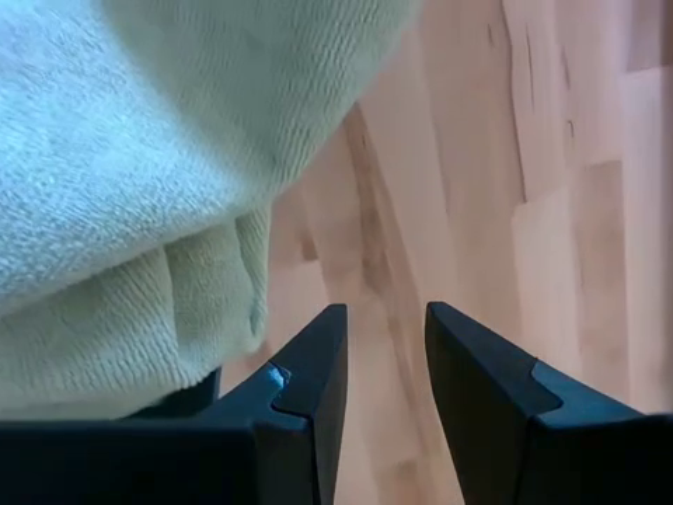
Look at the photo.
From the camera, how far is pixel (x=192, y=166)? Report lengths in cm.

13 cm.

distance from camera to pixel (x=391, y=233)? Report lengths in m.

0.30 m.

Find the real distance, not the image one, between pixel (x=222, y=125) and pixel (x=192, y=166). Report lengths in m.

0.02 m.

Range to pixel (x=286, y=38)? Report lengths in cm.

14 cm.

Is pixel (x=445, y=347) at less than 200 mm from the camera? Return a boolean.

True

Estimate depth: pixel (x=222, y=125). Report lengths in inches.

6 in.

